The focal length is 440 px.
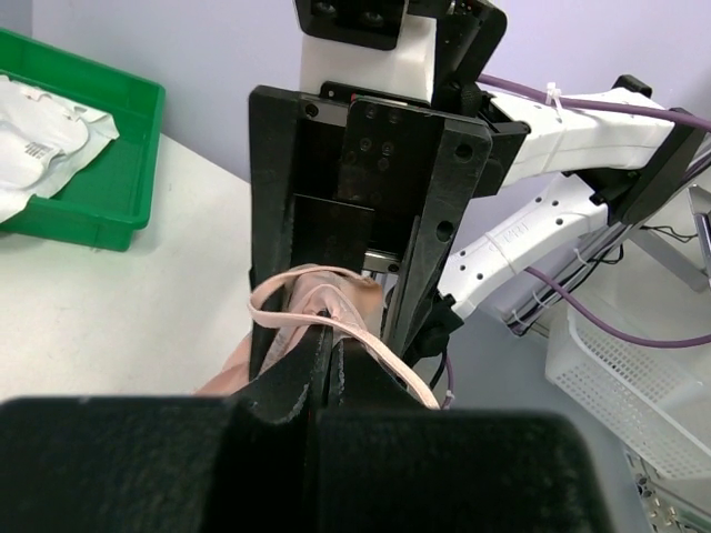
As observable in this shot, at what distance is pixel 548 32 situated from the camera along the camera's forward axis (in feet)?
1.94

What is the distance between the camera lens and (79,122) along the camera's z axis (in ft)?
2.03

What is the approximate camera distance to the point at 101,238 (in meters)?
0.49

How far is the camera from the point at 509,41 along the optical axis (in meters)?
0.61

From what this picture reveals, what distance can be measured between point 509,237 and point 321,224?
34.2 cm

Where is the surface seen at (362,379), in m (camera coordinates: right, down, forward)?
(0.002, 0.022, 0.088)

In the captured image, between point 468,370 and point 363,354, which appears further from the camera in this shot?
point 468,370

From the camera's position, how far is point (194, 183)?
68.4cm

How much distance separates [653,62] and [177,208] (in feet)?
2.28

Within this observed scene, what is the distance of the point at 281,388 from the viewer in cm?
8.3

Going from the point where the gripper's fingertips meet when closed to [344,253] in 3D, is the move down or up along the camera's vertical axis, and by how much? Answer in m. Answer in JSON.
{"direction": "up", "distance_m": 0.025}

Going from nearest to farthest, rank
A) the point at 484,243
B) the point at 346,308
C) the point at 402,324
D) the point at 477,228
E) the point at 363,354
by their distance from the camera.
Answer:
the point at 363,354
the point at 346,308
the point at 402,324
the point at 484,243
the point at 477,228

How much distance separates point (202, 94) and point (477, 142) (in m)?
0.69

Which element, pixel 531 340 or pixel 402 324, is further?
pixel 531 340

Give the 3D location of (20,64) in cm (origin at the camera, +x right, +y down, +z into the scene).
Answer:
(-49.7, -30.5, 64.1)

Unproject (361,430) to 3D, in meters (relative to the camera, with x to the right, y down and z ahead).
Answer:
(0.001, 0.012, 0.032)

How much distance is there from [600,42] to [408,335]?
2.010 feet

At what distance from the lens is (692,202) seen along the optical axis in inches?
21.32

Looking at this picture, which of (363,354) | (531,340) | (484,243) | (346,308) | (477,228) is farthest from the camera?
(531,340)

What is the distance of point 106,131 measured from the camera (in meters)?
0.66

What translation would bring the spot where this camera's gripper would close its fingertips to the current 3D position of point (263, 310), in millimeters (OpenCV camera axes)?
(-30, -1, 23)

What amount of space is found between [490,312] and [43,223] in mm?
721

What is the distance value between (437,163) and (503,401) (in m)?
0.59

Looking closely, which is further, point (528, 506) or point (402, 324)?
point (402, 324)

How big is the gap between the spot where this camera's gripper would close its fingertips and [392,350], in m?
0.04

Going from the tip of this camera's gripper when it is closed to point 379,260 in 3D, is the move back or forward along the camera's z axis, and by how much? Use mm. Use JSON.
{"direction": "forward", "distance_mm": 55}

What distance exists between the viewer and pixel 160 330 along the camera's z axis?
0.47m
